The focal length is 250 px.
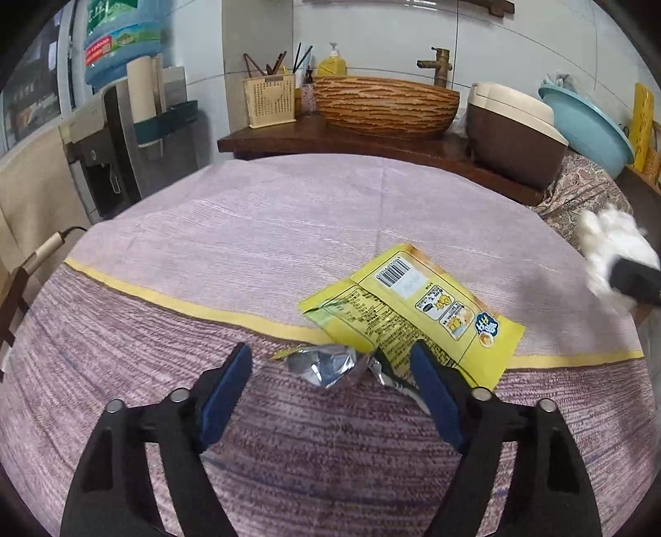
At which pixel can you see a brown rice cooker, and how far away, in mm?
(512, 136), 320 mm

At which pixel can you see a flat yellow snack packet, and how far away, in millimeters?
(417, 309), 157 millimeters

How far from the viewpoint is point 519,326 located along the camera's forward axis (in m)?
0.15

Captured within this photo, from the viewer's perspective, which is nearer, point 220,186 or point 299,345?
point 299,345

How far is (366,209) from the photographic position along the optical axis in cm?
24.8

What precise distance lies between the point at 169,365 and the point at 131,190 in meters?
0.62

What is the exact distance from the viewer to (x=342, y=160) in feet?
1.11

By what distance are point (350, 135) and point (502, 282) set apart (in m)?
0.46

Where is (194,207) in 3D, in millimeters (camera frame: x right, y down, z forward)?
(-154, -79, 249)

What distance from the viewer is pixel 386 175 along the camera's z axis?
1.005 ft

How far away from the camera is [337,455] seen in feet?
0.34

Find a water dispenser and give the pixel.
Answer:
(124, 136)

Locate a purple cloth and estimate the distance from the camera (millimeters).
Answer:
[289, 231], 220 millimeters

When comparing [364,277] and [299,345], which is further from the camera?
[364,277]

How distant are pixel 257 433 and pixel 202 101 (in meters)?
0.79

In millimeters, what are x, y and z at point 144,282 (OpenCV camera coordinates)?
(-162, 5, 176)

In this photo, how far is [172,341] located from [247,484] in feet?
0.34

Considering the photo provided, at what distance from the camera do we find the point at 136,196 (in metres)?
0.50

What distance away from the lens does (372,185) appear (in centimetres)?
28.5

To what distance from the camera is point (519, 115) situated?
28.4 cm

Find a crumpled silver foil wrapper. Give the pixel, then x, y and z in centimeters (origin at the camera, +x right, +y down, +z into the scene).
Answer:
[326, 363], at (-0.3, 4.4, 12.5)

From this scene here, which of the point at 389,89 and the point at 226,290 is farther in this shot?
the point at 389,89

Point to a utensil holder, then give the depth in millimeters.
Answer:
(267, 98), 555 millimeters
